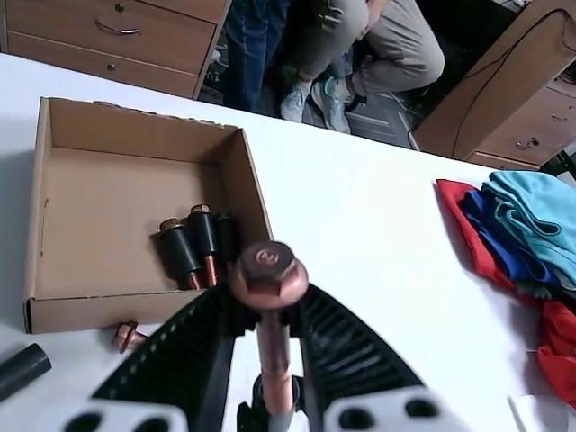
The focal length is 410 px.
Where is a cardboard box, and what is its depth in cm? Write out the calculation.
Pixel: (119, 170)
Edge pixels: (144, 322), (157, 115)
Span in the image = √((157 − 144)² + (322 − 115)²) = 207 px
Real span ≈ 16.2 cm
Distance from the camera = focal length × real span / span in the image = 410 × 16.2 / 207 = 32.1 cm
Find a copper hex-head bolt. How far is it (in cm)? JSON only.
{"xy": [127, 337], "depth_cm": 25.9}
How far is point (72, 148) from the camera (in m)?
0.331
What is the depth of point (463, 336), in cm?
40.5
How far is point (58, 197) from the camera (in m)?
0.304
